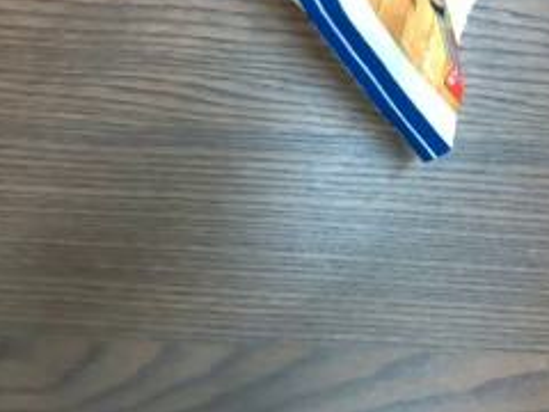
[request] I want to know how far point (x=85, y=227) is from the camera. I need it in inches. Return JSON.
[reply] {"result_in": 12.3}
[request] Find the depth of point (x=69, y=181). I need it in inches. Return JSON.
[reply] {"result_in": 12.3}
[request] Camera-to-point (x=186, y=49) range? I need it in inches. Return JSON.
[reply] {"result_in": 12.3}
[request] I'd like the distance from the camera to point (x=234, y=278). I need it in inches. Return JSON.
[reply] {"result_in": 12.4}
